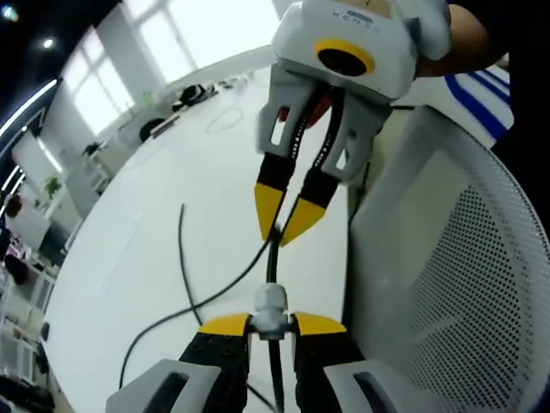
Prompt: Quick check: how far is the gland at (x=269, y=312) from pixel (x=184, y=47)? Measure in meters.
Response: It comes to 2.714m.

Prompt: More than 0.4m between the camera and pixel (x=250, y=391)?
Response: no

Prompt: Need to know the nearer one: the gland at (x=269, y=312) or pixel (x=243, y=61).
Response: the gland at (x=269, y=312)

Prompt: How far is pixel (x=278, y=285) from where the picture was taken? Measure in meters.
Response: Maybe 0.116m.

Prompt: Estimate how far from the lens pixel (x=204, y=322) is. Measure in meters.
Response: 0.300m from the camera.

Prompt: Compute the depth of pixel (x=228, y=104) in camera coordinates. Measure in meters.
Response: Maybe 1.016m.

